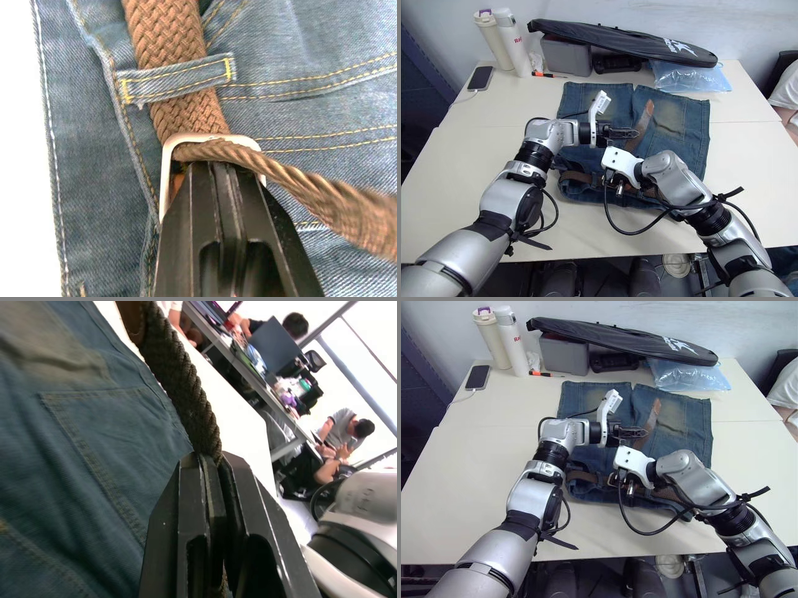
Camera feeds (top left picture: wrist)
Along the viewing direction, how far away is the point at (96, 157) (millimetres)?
101
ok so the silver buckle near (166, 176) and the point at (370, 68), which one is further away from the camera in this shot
point at (370, 68)
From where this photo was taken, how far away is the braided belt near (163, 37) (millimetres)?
100
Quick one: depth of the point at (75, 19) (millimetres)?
109
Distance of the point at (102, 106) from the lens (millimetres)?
107
